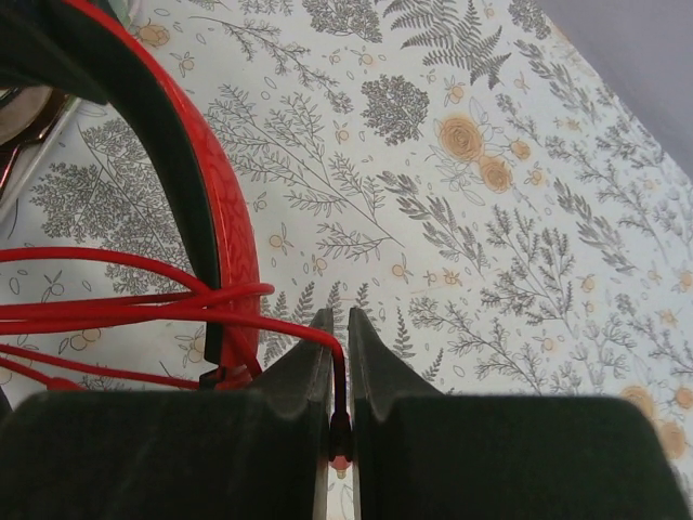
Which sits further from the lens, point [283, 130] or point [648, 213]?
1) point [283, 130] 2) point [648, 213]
2)

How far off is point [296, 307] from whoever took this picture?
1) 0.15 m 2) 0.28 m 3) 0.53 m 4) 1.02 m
2)

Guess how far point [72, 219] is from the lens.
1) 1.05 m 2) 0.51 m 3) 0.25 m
3)

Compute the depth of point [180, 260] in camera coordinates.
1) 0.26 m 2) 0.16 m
1)

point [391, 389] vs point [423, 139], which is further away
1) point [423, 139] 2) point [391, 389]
1)

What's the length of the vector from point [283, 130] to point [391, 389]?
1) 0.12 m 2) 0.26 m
2)

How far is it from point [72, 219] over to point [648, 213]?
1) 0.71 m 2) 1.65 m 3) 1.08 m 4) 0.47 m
4)

